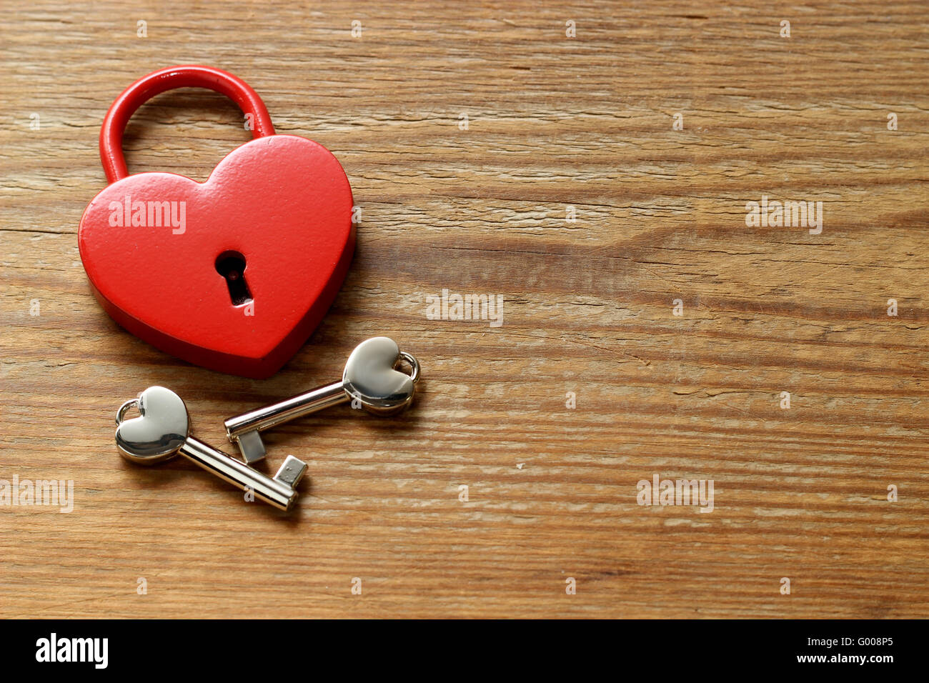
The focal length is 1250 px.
depth reading for the spot at pixel (178, 105) (centimetres)	16
the red heart-shaped padlock range from camera (centimetres)	15
measured depth of the key shaft at (287, 410) (centimetres)	15
the red padlock shackle camera distance (centimetres)	15
dist the silver key at (353, 386) to the spot at pixel (901, 411) (centimetres)	7
